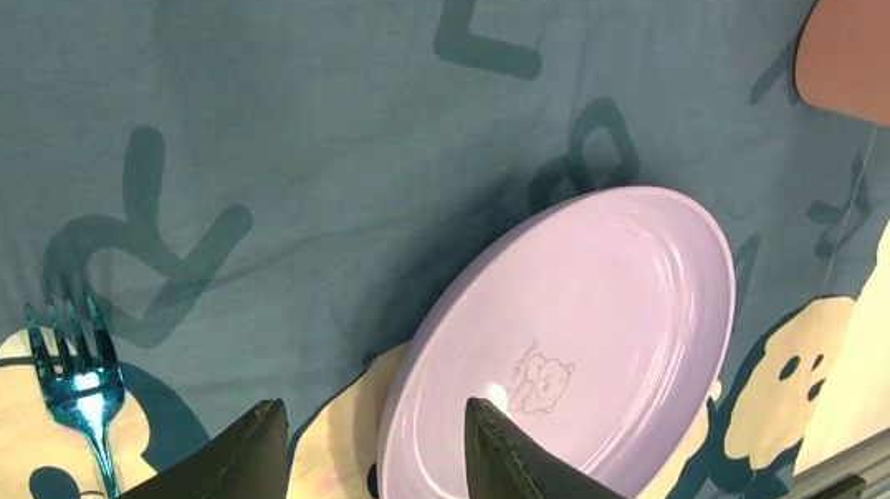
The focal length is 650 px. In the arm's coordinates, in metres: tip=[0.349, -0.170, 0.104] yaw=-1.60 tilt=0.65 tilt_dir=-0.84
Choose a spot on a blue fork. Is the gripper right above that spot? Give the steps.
Blue fork: at (83, 394)
Where the gripper would land: (254, 296)
Offset right in the picture ≈ -0.058 m
Offset up in the picture ≈ -0.021 m
Picture right, in the arm's axes = (cos(yaw), sin(yaw)) = (cos(-1.60), sin(-1.60)) = (-0.029, -1.000)
Picture up, in the arm's axes = (-sin(yaw), cos(yaw)) = (1.000, -0.029)
Move = offset right × picture right + offset up × picture up = -0.058 × (-0.029, -1.000) + (-0.021) × (1.000, -0.029) = (-0.019, 0.059) m
Goal = tip + move = (0.349, -0.170) + (-0.019, 0.059) = (0.330, -0.111) m
Distance to move = √((-0.019)² + 0.059²) = 0.062 m
Lined up (within 0.02 m)? 0.062 ≥ 0.02, so no
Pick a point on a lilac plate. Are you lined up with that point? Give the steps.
Lilac plate: at (589, 323)
Where the gripper would land: (254, 296)
Offset right in the picture ≈ 0.157 m
Offset up in the picture ≈ -0.043 m
Picture right, in the arm's axes = (cos(yaw), sin(yaw)) = (cos(-1.60), sin(-1.60)) = (-0.029, -1.000)
Picture up, in the arm's axes = (-sin(yaw), cos(yaw)) = (1.000, -0.029)
Move = offset right × picture right + offset up × picture up = 0.157 × (-0.029, -1.000) + (-0.043) × (1.000, -0.029) = (-0.048, -0.156) m
Goal = tip + move = (0.349, -0.170) + (-0.048, -0.156) = (0.301, -0.326) m
Distance to move = √((-0.048)² + (-0.156)²) = 0.163 m
Lined up (within 0.02 m)? 0.163 ≥ 0.02, so no
